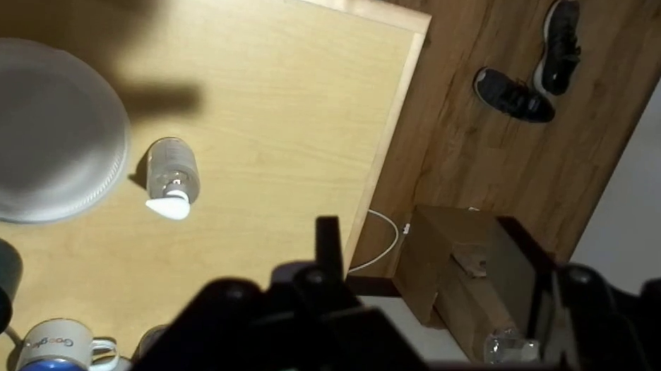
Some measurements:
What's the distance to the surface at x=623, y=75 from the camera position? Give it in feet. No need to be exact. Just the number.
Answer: 6
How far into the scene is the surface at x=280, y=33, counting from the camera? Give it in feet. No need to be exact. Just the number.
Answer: 2
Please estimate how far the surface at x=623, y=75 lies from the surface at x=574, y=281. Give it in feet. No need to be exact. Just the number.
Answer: 7
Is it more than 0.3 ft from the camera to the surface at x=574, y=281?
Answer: Yes
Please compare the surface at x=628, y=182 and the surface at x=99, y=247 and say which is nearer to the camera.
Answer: surface at x=99, y=247
